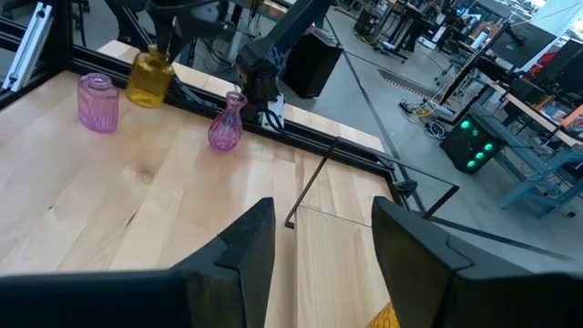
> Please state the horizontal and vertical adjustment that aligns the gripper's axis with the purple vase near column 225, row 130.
0.132 metres to the left / 0.075 metres down.
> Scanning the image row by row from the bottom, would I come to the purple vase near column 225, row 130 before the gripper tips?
No.
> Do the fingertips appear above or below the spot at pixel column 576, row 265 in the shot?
Above.
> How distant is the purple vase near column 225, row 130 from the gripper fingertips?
0.448 metres.
